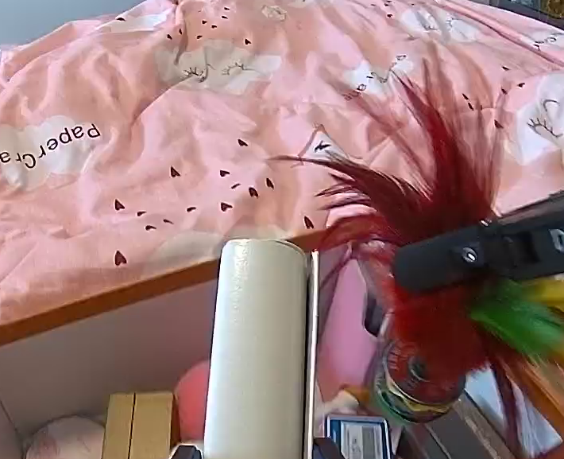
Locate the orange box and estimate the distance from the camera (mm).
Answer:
(63, 316), 350 mm

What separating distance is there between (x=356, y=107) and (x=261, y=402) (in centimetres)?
72.4

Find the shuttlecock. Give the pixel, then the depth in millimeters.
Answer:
[438, 308], 215 millimeters

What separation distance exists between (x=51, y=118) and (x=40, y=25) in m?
1.47

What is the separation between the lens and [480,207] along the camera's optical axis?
0.22 m

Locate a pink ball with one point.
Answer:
(192, 396)

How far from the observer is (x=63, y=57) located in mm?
834

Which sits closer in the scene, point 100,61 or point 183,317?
point 183,317

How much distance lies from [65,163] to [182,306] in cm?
39.1

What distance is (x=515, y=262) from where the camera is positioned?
16.9 centimetres

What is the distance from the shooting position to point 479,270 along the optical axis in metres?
0.19

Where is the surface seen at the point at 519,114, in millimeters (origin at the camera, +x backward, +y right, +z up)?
(-720, 306, 155)

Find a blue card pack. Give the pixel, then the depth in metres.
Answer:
(359,441), 0.322 metres

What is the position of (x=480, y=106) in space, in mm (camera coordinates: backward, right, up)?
(-800, 279, 179)

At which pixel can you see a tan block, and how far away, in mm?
(138, 433), 339 mm

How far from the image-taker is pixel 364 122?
76.5 cm

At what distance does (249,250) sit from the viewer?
0.559 feet

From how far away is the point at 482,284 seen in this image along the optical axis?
19.9 cm

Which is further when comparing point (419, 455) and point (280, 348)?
point (419, 455)

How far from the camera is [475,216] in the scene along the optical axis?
220 mm

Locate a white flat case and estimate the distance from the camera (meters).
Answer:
[259, 388], 0.144 meters

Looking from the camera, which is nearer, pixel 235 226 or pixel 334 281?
pixel 334 281

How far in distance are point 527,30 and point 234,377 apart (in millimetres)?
1203
